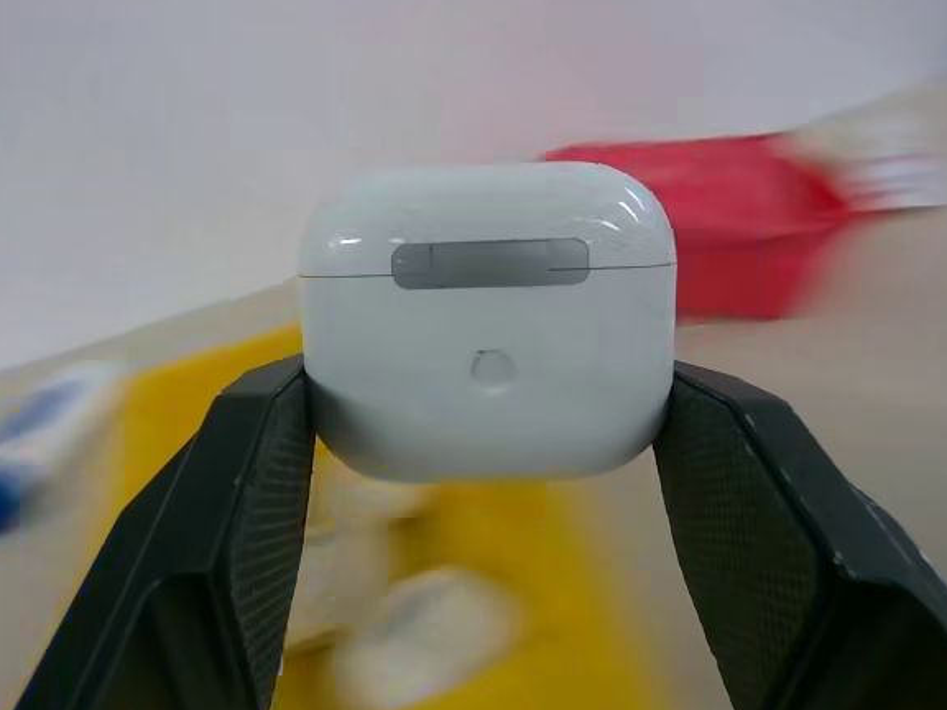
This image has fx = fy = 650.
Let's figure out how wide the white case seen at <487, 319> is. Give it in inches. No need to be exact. Probably around 2 inches.
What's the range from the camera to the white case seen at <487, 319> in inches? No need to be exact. It's about 3 inches away.
